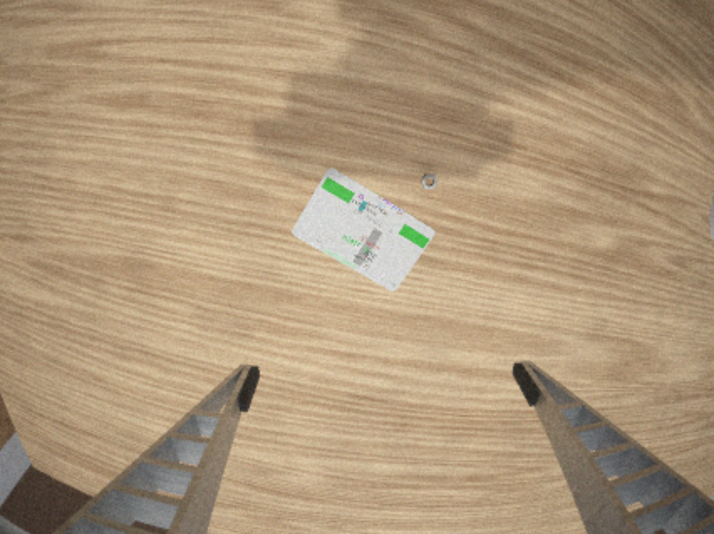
**Question:** Please report the distance between the lens and the point at column 344, row 487.
**Answer:** Approximately 36.2 centimetres

**Question:** Does the camera see the card at pixel column 362, row 230 from a shorter distance than the point at column 664, row 323?
**Answer:** Yes

**Question:** Based on this photo, what's the distance between the card at pixel column 362, row 230 and the point at column 151, row 246?
**Answer:** Approximately 16.1 centimetres

**Question:** closer one? the point at column 290, row 77 / the point at column 151, row 246
**Answer:** The point at column 290, row 77

**Question:** is the point at column 656, row 230 closer than 20 centimetres to the camera
**Answer:** No

**Question:** Depth of the point at column 134, row 302 from the viewer?
**Answer:** Approximately 27.8 centimetres

**Question:** What's the camera depth reading for the point at column 61, row 156?
**Answer:** Approximately 23.2 centimetres

